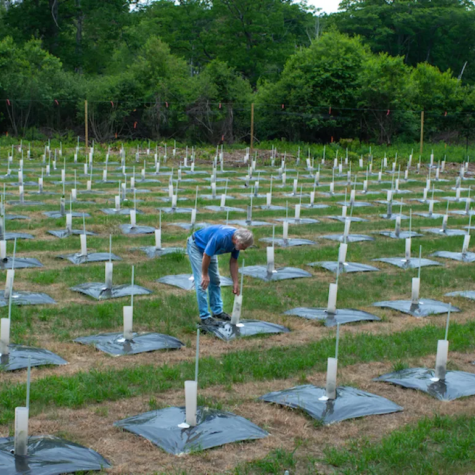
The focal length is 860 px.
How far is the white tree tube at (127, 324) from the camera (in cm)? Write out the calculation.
Opposite edges: (127, 305), (127, 340)
Physical size ≈ 32.6 cm
Size in pixels = 340 - 305 = 35 px
Depth = focal length × physical size / size in pixels = 860 × 32.6 / 35 = 801.0 cm
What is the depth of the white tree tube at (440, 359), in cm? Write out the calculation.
Opposite edges: (443, 339), (439, 380)
Physical size ≈ 34.3 cm
Size in pixels = √((443 - 439)² + (380 - 339)²) = 41 px
Depth = focal length × physical size / size in pixels = 860 × 34.3 / 41 = 719.5 cm
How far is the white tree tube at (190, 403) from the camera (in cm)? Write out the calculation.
Opposite edges: (191, 380), (191, 426)
Physical size ≈ 32.3 cm
Size in pixels = 426 - 380 = 46 px
Depth = focal length × physical size / size in pixels = 860 × 32.3 / 46 = 603.9 cm
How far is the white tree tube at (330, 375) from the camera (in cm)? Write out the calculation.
Opposite edges: (333, 357), (330, 399)
Physical size ≈ 32.1 cm
Size in pixels = √((333 - 330)² + (399 - 357)²) = 42 px
Depth = focal length × physical size / size in pixels = 860 × 32.1 / 42 = 657.3 cm
